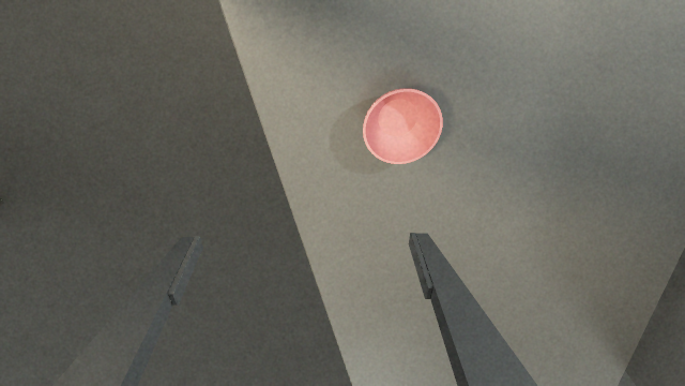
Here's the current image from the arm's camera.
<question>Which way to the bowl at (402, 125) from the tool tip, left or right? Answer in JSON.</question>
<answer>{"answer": "right"}</answer>
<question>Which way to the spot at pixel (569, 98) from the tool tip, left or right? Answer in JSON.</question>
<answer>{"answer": "right"}</answer>
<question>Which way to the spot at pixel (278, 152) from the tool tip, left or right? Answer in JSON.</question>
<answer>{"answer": "left"}</answer>
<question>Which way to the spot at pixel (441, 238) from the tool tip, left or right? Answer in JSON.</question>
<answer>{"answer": "right"}</answer>
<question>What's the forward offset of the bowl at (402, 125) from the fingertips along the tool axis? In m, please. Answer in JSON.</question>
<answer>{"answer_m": 0.293}</answer>
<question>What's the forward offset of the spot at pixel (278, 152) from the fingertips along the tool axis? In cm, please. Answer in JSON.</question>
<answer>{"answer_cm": 29.7}</answer>
